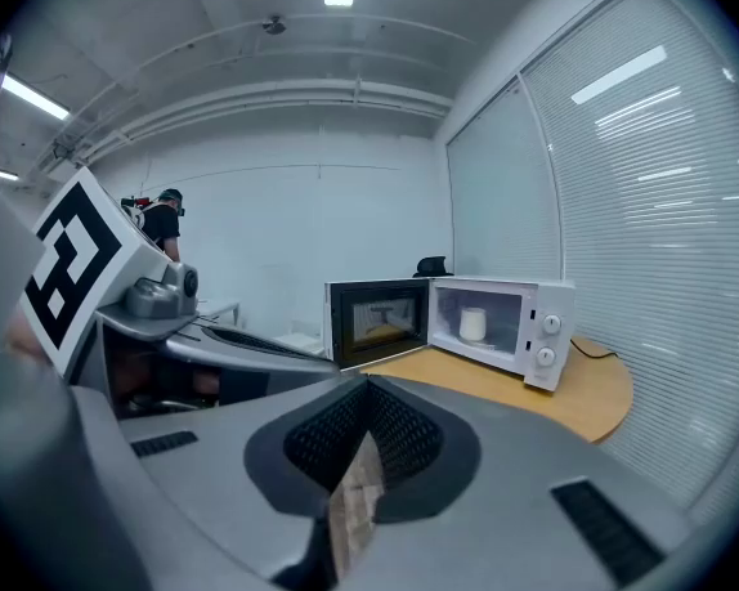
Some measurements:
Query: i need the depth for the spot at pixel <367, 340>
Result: about 0.57 meters
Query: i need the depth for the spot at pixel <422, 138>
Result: about 2.04 meters
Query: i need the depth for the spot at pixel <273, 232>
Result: about 1.88 meters
